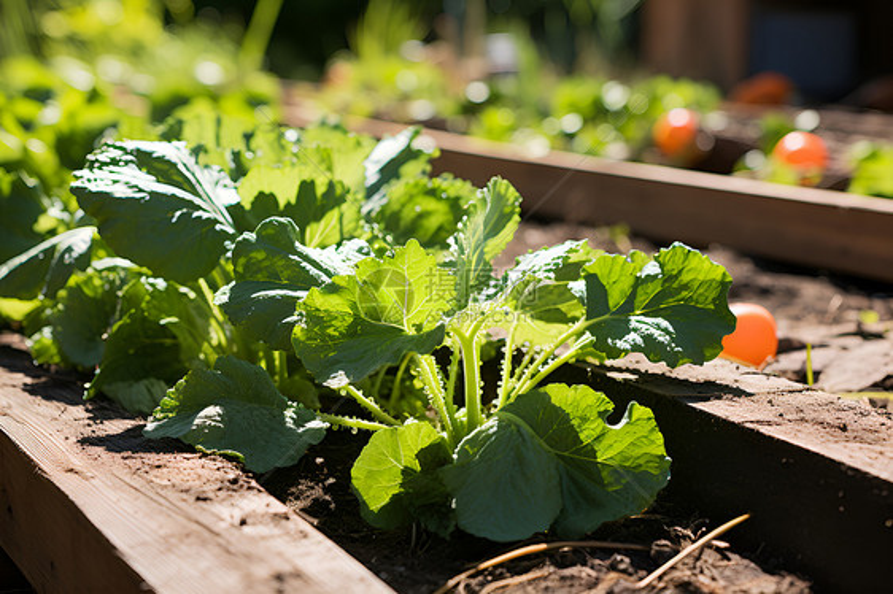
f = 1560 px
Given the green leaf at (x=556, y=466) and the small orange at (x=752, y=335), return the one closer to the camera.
The green leaf.
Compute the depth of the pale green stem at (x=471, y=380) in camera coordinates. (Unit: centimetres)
107.1cm.
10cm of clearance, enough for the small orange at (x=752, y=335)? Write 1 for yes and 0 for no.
1
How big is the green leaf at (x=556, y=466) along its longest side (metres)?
0.144m.
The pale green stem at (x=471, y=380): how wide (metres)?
0.009m.
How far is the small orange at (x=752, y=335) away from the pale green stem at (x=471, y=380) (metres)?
0.365m.
